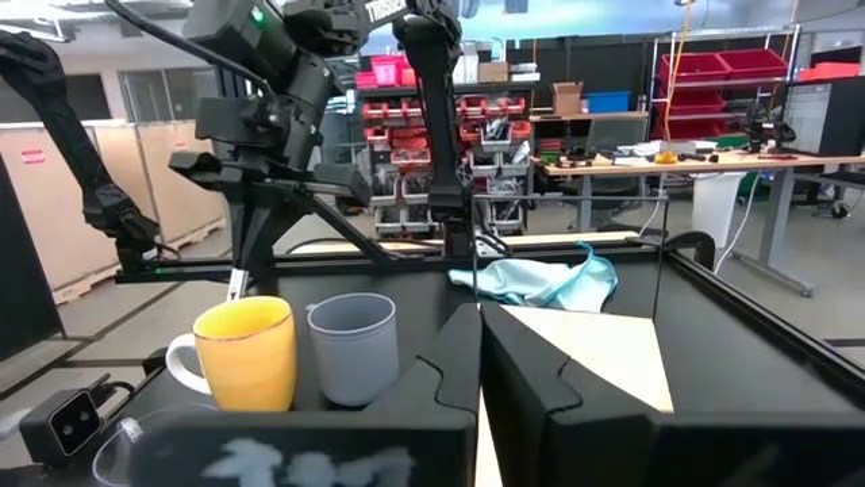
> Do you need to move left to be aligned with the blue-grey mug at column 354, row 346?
yes
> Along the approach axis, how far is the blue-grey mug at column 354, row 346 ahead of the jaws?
around 24.3 cm
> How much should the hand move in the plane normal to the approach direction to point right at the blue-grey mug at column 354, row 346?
8.3 cm to the left, 16.9 cm down
